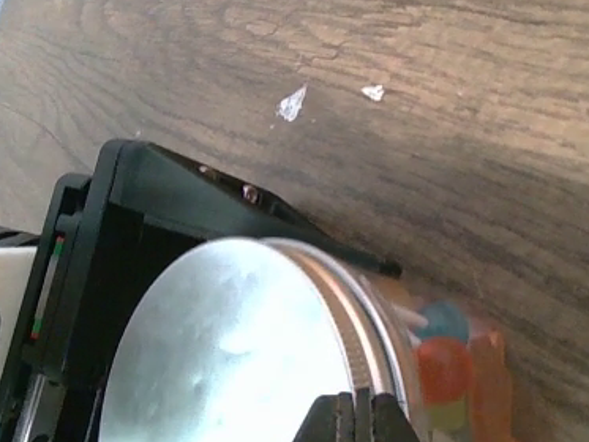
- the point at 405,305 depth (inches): 5.5
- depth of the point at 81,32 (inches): 17.2
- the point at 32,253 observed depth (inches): 7.5
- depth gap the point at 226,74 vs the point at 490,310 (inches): 4.9
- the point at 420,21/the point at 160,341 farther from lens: point at 420,21
